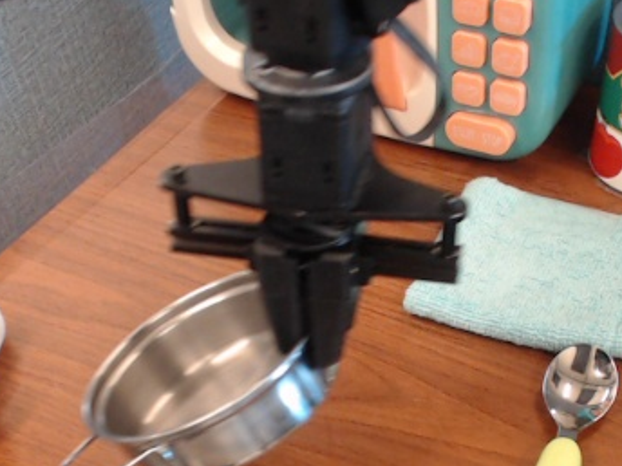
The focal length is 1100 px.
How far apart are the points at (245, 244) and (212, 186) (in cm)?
2.4
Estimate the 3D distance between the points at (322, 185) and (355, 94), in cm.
3.0
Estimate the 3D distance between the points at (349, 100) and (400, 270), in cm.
6.3
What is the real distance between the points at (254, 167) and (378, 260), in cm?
5.3
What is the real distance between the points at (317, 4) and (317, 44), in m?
0.01
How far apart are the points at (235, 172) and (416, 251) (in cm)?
6.6
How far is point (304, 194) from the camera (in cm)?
35.2
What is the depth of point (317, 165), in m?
0.34
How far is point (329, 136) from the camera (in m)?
0.34
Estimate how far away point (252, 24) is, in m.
0.32
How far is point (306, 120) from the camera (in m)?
0.34
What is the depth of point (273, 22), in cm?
31.7
